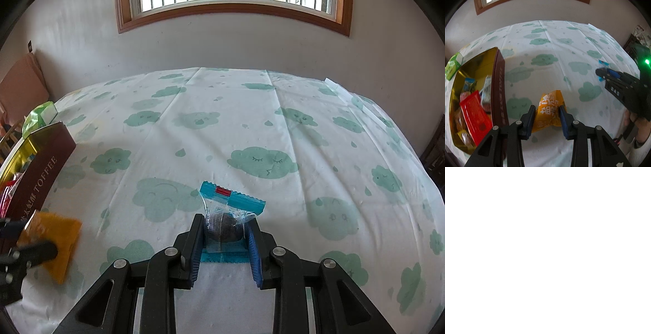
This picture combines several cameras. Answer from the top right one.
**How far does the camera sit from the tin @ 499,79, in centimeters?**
13.5 centimeters

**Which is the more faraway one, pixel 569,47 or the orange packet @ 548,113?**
Pixel 569,47

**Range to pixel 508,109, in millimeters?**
138 millimeters

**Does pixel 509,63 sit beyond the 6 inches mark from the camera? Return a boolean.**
True

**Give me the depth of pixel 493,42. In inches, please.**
9.8 inches

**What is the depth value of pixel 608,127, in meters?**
0.123 meters

